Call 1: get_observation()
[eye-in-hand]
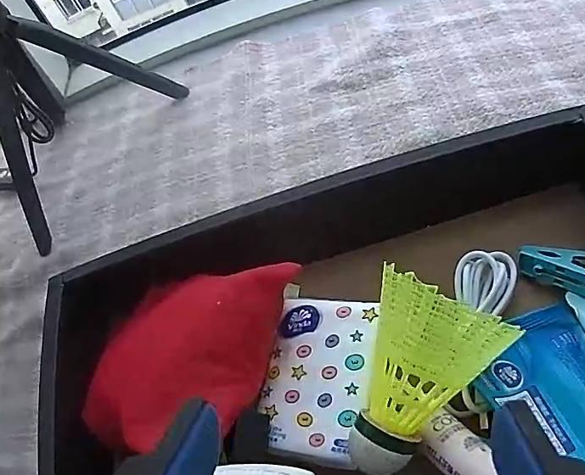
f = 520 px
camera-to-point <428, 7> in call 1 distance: 391 mm
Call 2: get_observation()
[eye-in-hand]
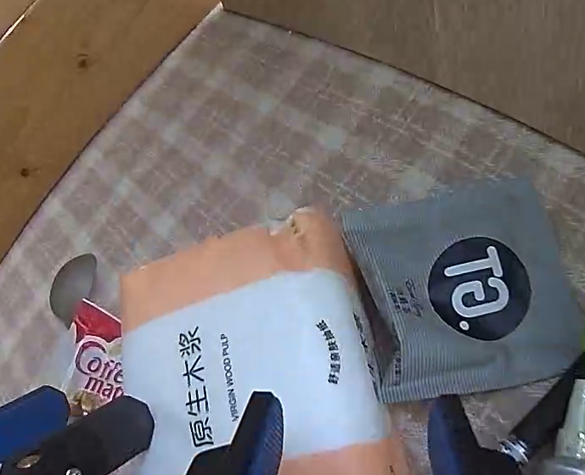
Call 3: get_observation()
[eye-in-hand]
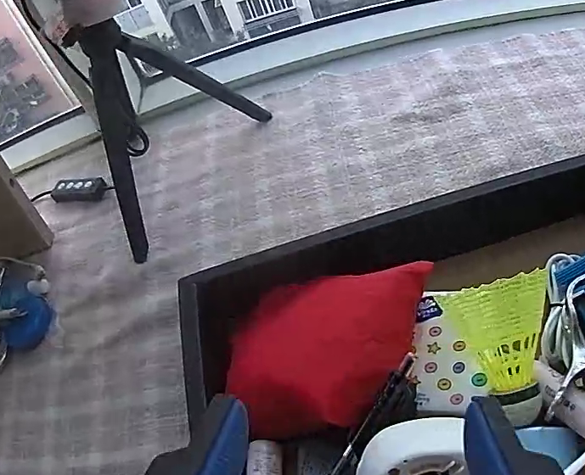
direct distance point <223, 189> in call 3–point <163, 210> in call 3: 56 mm
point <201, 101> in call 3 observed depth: 523 mm
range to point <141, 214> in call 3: 407 mm
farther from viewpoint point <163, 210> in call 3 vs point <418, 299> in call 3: point <163, 210> in call 3
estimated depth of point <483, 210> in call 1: 272 mm
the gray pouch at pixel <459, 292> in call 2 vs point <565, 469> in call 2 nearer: point <565, 469> in call 2
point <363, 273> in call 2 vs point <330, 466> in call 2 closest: point <330, 466> in call 2
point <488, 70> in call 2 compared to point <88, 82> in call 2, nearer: point <488, 70> in call 2
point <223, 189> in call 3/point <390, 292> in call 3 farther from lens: point <223, 189> in call 3
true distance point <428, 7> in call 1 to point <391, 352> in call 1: 314 mm
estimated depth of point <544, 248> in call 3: 316 mm
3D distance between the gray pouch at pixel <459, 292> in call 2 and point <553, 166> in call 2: 67 mm
